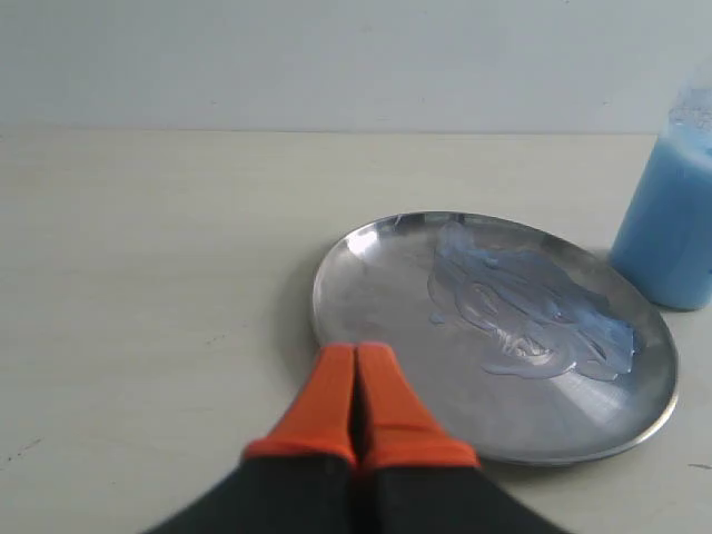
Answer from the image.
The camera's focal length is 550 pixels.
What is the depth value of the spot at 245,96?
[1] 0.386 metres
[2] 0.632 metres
[2]

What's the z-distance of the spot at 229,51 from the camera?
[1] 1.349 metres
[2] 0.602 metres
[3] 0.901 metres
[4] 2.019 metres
[2]

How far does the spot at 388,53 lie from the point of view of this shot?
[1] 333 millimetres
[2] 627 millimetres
[2]

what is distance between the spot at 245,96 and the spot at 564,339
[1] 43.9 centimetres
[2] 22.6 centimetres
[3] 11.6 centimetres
[1]

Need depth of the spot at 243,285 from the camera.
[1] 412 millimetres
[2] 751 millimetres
[1]

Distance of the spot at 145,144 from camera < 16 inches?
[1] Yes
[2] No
[2]

